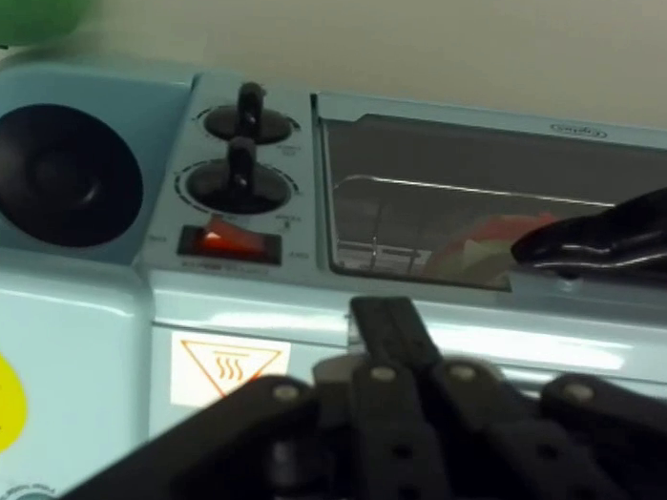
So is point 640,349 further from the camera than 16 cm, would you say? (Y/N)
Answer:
Y.
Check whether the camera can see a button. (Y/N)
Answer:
Y.
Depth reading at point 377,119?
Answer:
Looks like 32.3 cm.
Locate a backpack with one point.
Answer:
This photo doesn't show any backpack.
